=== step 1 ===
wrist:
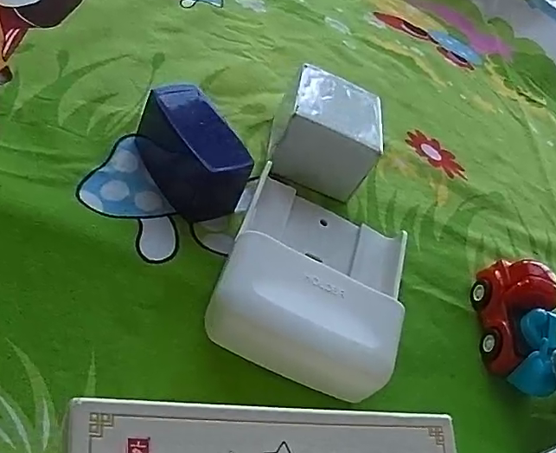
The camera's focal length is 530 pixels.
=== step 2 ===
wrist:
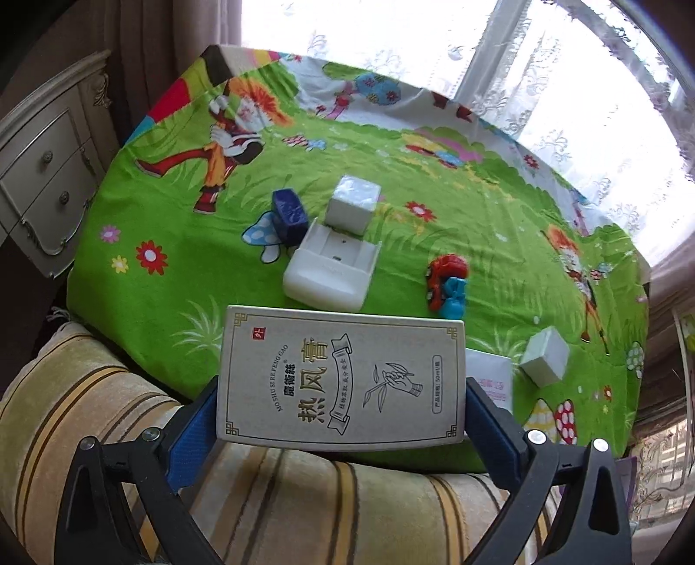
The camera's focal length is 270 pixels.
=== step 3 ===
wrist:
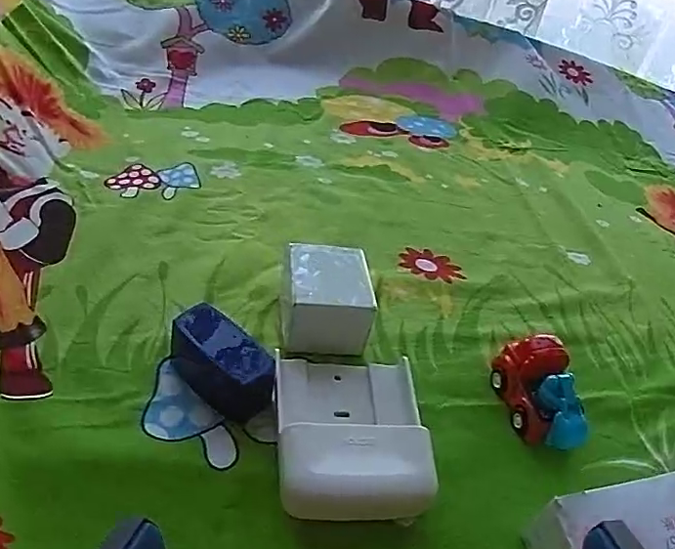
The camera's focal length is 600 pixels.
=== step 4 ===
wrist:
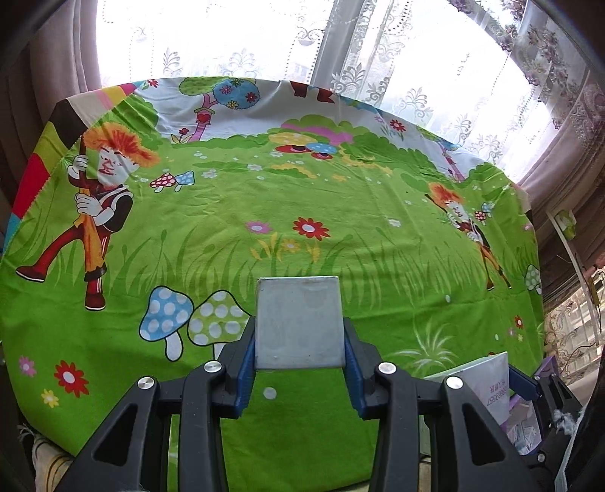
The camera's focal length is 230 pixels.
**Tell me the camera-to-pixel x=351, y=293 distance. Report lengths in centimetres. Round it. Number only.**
22

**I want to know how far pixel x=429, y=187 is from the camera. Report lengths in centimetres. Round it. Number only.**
40

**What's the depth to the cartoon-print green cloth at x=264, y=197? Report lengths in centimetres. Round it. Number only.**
27

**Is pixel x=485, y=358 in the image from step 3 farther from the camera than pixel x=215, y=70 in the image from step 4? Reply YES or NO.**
NO

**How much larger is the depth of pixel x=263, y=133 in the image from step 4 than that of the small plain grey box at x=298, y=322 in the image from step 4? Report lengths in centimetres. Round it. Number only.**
27

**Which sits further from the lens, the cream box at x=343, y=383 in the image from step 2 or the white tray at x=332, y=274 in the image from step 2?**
white tray

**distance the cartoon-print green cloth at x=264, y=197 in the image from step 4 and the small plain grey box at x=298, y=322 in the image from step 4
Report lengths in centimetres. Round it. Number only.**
20

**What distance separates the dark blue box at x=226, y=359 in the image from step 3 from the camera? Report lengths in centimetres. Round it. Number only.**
25

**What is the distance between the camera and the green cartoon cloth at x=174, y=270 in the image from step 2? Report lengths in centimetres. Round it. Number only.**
20

